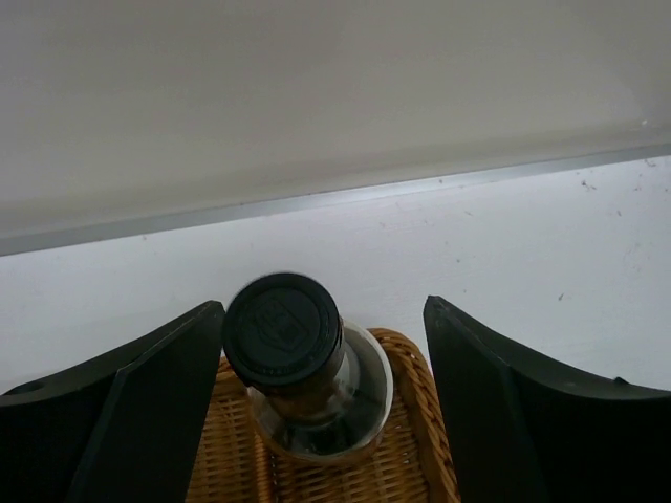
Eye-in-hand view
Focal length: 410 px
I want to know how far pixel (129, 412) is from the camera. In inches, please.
3.3 inches.
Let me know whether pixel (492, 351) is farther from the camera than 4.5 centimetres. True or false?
True.
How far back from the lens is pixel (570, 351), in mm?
349 millimetres.
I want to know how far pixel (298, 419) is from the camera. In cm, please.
15.9 centimetres.
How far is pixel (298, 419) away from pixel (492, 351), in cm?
9.3 centimetres.
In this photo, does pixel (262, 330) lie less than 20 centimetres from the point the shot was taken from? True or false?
True.
